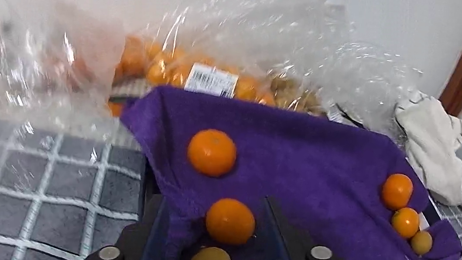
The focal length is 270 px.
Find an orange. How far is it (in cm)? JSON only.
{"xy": [230, 222], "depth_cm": 16.5}
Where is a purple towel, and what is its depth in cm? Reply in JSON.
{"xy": [326, 170], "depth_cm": 28.1}
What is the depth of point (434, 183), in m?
0.300
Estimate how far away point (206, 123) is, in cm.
26.2
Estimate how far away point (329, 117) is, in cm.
33.9
